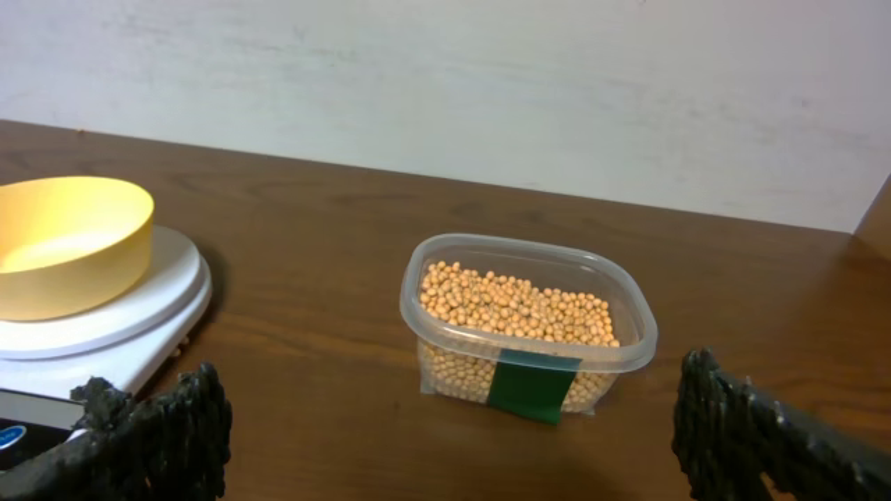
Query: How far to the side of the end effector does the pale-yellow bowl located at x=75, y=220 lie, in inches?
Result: left 10.4
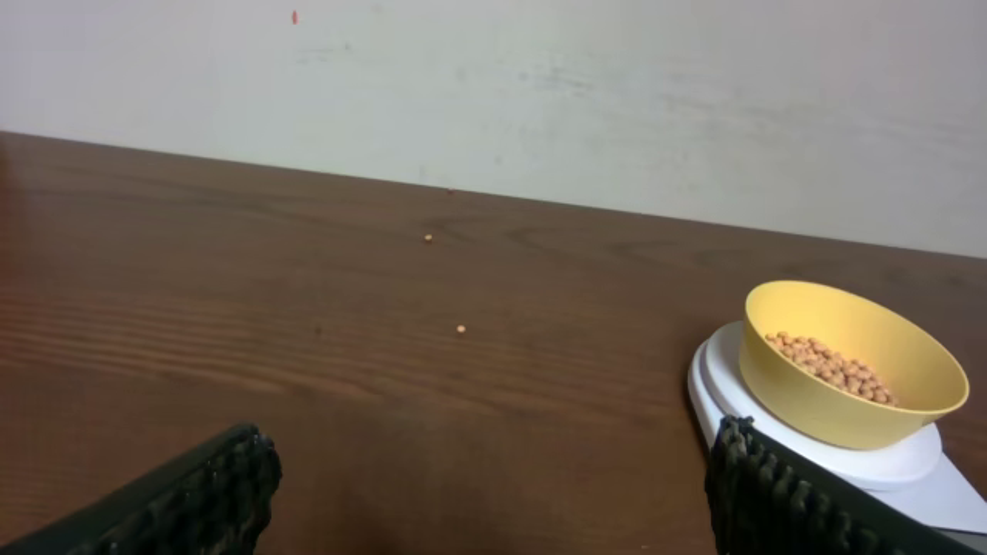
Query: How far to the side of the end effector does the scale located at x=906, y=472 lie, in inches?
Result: right 9.0
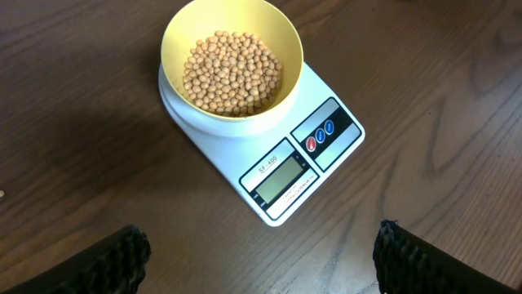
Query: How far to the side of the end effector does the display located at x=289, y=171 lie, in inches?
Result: right 1.1
